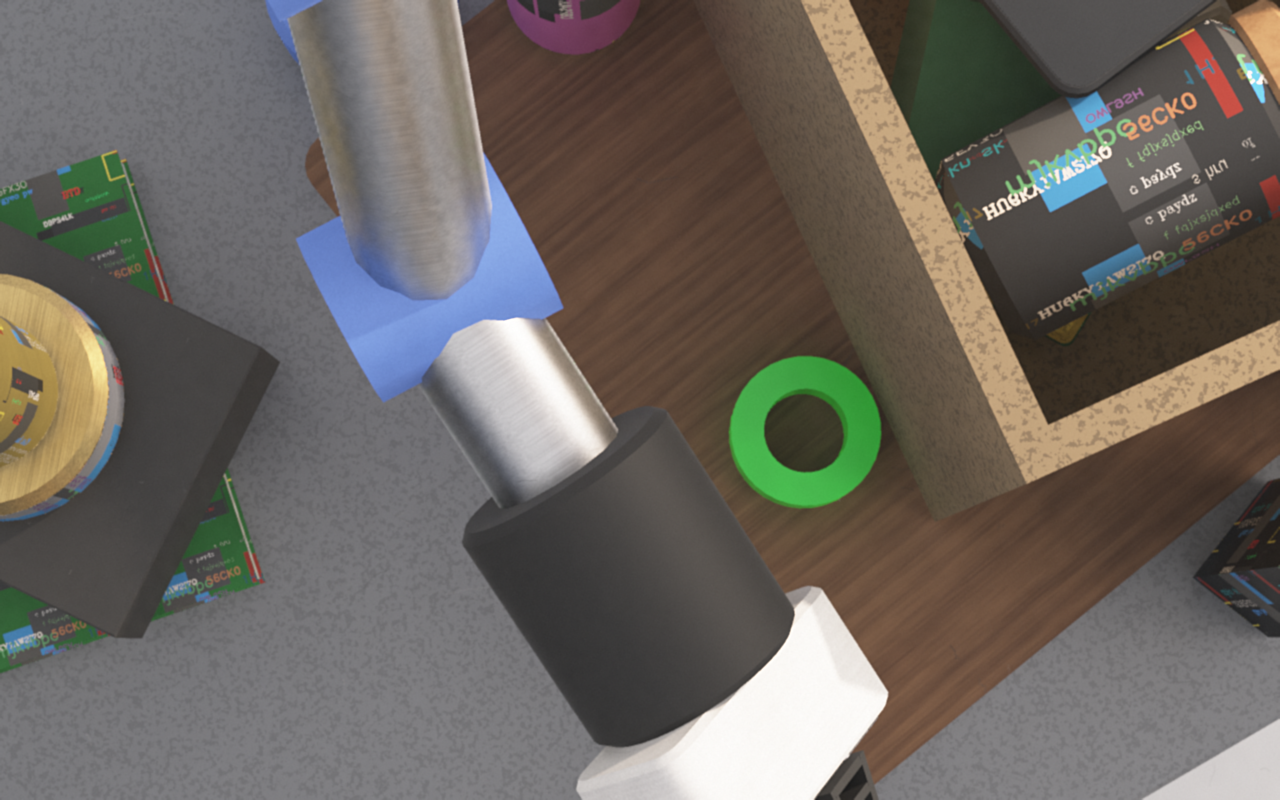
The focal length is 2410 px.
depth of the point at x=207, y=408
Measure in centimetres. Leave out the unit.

86.7

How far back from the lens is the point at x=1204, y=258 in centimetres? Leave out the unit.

93.6

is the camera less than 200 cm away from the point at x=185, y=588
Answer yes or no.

yes

